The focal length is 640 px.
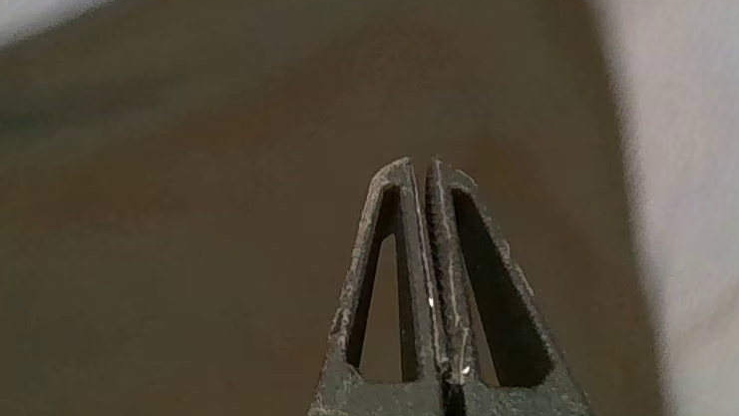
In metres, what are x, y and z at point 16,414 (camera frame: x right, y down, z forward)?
(-0.161, 0.094, 0.293)

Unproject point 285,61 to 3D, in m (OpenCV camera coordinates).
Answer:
(-0.034, -0.059, 0.256)

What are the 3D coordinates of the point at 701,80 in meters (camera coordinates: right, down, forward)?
(0.129, -0.050, 0.247)

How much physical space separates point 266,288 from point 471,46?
0.433ft

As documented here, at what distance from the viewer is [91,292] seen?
0.934 ft

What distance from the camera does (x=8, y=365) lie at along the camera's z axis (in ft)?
0.963

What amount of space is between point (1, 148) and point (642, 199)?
28.4 centimetres

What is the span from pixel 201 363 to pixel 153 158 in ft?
0.295

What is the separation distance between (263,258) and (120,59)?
0.108 meters

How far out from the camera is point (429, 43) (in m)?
0.261

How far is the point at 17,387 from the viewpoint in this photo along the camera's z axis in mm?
293

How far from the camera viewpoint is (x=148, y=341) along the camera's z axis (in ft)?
0.917

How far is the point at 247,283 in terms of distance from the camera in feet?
0.885

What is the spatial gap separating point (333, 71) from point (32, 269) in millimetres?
166

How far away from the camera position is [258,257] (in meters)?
0.268

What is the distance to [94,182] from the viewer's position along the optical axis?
27.8 centimetres

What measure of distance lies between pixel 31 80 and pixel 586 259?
0.851ft

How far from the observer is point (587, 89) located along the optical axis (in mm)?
259
